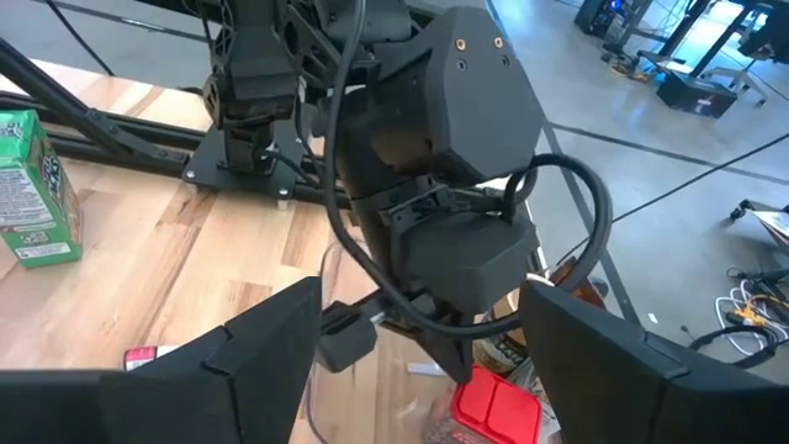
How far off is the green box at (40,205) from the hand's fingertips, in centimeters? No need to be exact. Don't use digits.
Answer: Thirty-seven centimetres.
